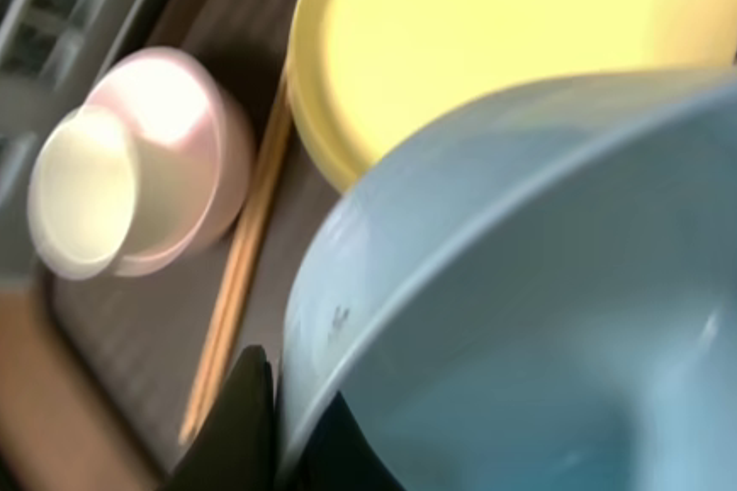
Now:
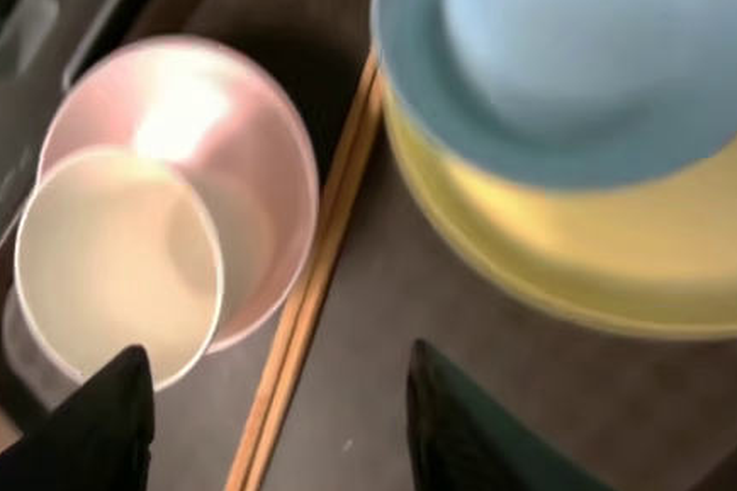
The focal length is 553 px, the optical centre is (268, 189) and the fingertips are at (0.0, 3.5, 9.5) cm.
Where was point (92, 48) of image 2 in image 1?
[108, 68]
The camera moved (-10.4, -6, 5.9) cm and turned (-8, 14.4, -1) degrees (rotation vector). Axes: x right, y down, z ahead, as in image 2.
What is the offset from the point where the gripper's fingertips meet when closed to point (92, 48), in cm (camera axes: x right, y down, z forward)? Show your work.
Same point in image 1: (108, 68)
Lens distortion: small
Without the rotation = (108, 68) rotated by (8, -14.4, 1) degrees = (-67, -41)
Parallax in x = -67 − 92 = -159 px
Pixels from centre = -67 − 268 = -335 px
Depth = (focal length × move right − pixels from centre × move ahead) ÷ parallax = (553 × (-10.4) − (-335) × 5.9) ÷ (-159) = (-5751.2 − (-1976.5)) ÷ (-159) = -3774.7 ÷ (-159) = 23.7 cm
Right of the camera = (x − centre x) × depth ÷ focal length = (92 − 268) × 23.7 ÷ 553 = -7.5 cm
Down from the camera = (y − centre y) × depth ÷ focal length = (48 − 189) × 23.7 ÷ 553 = -6.0 cm
From the fingertips = (right, down, depth) − fingertips = (-7.5, -6.0, 23.7) − (0.0, 3.5, 9.5) = (-7.5, -9.5, 14.2) cm
Would closing now pinch that exact spot? no
